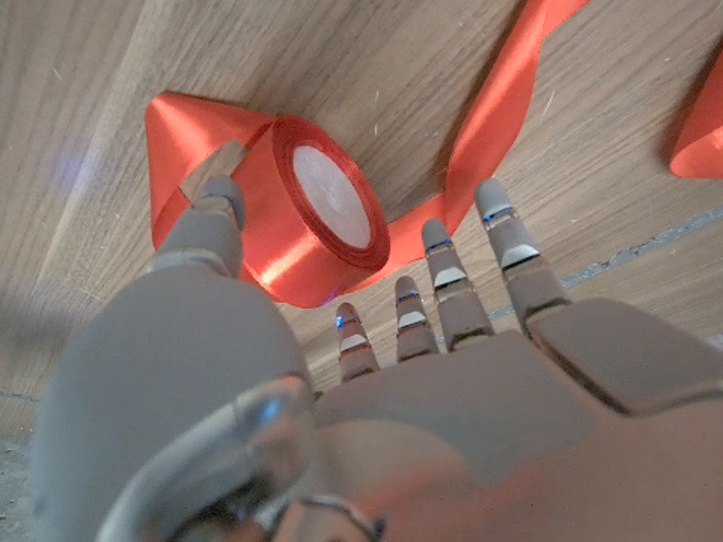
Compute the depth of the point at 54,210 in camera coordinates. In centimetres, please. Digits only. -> 21.6
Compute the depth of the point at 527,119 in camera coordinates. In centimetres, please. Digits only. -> 20.2
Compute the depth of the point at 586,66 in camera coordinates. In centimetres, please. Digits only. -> 18.3
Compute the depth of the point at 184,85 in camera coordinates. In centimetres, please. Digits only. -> 16.6
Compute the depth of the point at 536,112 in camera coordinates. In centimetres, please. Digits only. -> 20.0
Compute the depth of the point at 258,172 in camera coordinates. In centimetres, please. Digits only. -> 14.4
